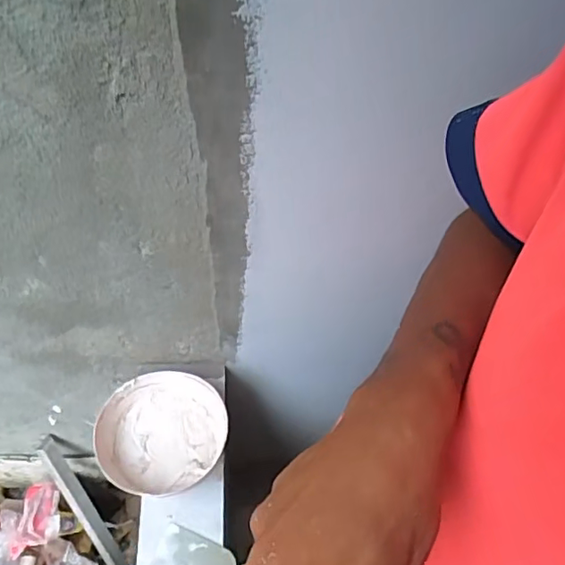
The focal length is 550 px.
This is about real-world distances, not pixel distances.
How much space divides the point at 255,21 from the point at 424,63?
0.17m

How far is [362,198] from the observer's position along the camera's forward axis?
0.60 m

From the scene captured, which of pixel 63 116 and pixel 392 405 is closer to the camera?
pixel 392 405

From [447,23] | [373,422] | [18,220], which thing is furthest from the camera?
[18,220]

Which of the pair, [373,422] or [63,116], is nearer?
[373,422]

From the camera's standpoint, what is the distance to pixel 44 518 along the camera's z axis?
122.7 cm

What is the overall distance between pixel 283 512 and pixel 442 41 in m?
0.42

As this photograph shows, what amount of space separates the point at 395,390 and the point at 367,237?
0.38 meters

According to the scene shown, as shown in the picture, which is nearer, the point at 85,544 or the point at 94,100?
the point at 94,100

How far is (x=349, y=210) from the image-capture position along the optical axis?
0.61 metres

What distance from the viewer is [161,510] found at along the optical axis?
78.2cm

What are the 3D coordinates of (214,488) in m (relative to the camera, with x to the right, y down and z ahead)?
(-0.099, 0.297, 0.790)

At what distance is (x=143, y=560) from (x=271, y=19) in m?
0.69

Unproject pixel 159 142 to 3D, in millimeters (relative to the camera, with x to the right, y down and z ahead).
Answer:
(-116, -132, 518)

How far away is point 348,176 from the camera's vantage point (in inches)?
22.81

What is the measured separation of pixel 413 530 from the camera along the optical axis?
0.770ft

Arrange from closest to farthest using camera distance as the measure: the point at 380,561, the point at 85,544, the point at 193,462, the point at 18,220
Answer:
the point at 380,561 < the point at 18,220 < the point at 193,462 < the point at 85,544

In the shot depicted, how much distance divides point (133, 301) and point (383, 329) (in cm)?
34.1

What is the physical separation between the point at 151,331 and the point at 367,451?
614 mm

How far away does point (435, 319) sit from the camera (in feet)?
1.07

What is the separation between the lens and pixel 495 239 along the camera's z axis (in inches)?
13.96

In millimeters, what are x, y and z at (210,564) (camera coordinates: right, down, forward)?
(-97, 381, 740)

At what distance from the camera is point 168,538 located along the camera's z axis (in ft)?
2.48
